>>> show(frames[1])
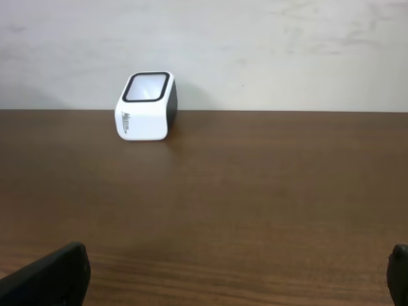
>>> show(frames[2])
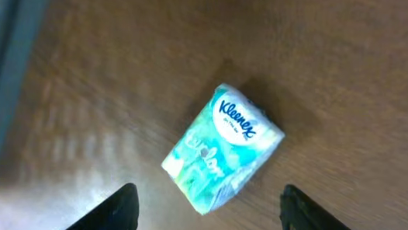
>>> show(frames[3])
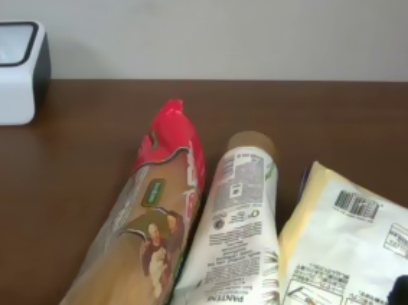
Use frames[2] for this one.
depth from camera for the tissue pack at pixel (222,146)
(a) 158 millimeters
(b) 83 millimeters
a
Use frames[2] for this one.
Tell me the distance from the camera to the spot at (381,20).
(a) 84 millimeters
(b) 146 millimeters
b
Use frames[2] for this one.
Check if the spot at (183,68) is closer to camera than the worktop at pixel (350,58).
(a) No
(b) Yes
a
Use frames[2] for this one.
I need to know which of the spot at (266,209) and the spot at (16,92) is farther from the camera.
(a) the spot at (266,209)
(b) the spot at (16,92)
b
